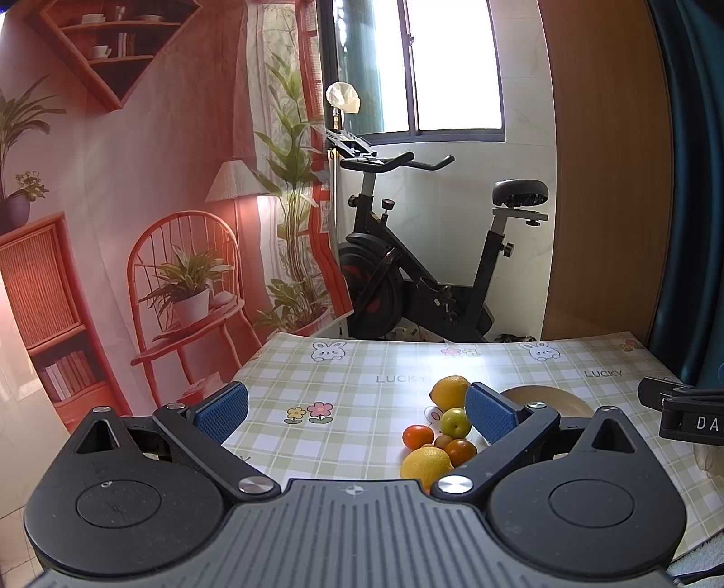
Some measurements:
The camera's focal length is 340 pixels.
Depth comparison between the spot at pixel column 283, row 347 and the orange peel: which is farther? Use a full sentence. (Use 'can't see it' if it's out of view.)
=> can't see it
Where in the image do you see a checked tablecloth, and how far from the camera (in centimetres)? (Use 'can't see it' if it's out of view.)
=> column 343, row 434, 47 centimetres
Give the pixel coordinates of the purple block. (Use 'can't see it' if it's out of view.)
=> can't see it
